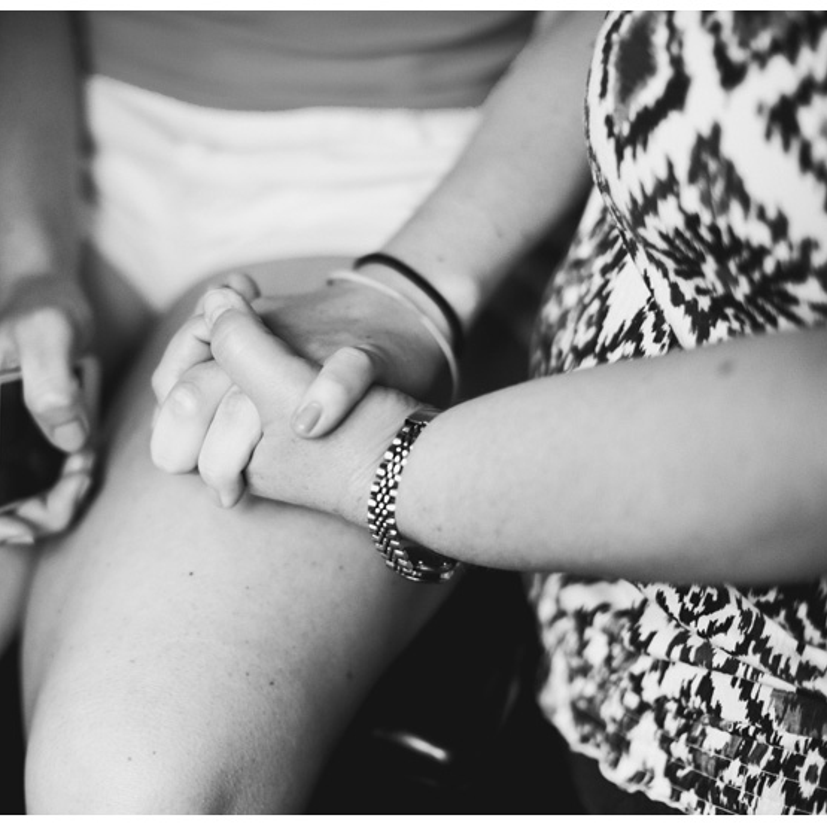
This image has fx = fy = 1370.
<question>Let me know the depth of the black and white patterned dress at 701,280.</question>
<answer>Somewhere near 48.3 cm.</answer>
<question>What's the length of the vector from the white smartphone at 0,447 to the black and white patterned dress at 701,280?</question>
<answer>Looks like 29.6 cm.</answer>
